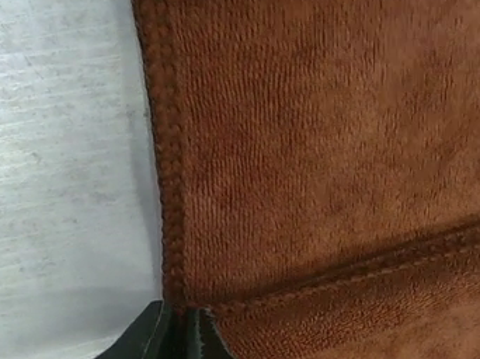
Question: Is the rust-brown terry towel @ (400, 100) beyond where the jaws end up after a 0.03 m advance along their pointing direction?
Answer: yes

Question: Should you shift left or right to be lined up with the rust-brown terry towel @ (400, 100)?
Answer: right

